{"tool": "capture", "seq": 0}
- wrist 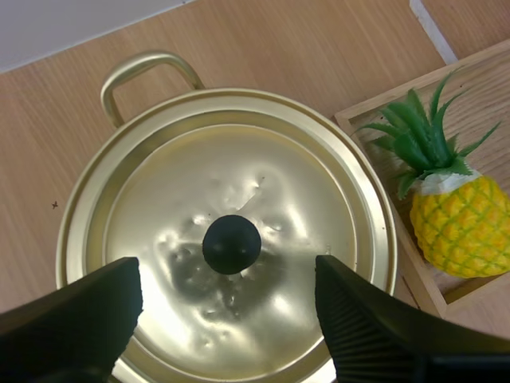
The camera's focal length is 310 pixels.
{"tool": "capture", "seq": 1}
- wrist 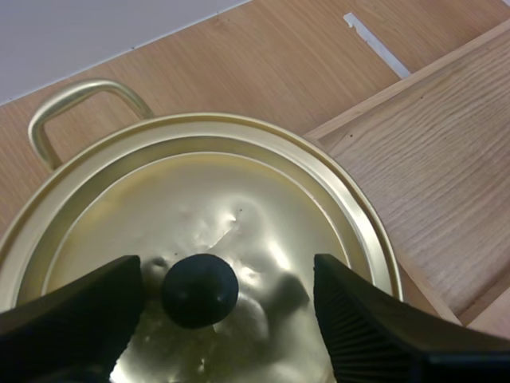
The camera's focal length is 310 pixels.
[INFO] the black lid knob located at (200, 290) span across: 3.0 centimetres
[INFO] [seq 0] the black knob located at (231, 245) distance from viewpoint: 14.3 centimetres
